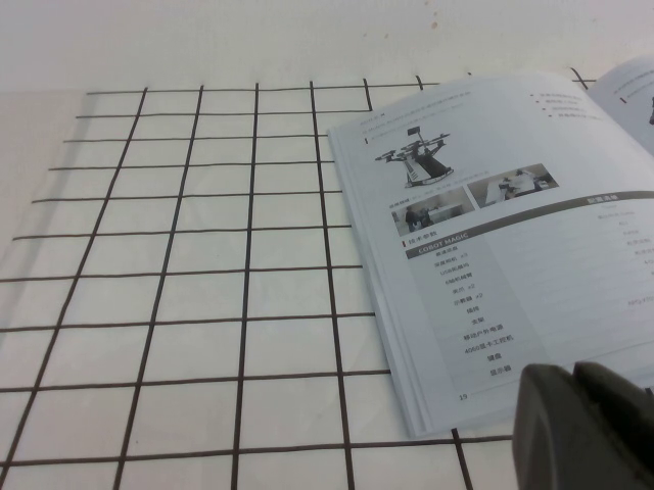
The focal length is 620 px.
line length the point at [513, 203] to the point at [570, 176] (cm) ... 4
the point at [277, 186] distance from viewpoint (cm) ... 45
the point at [513, 203] camera distance (cm) ... 37
distance from the point at [356, 297] to the point at [148, 49] (cm) ... 33
the point at [69, 22] camera range (cm) ... 53
